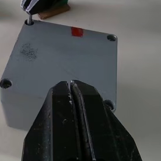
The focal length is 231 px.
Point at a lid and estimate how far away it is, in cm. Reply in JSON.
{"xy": [65, 57], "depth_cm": 17.1}
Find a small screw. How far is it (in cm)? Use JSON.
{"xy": [29, 20], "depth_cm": 18.4}
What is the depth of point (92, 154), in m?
0.06
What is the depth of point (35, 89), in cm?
15.1
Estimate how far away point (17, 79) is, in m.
0.15
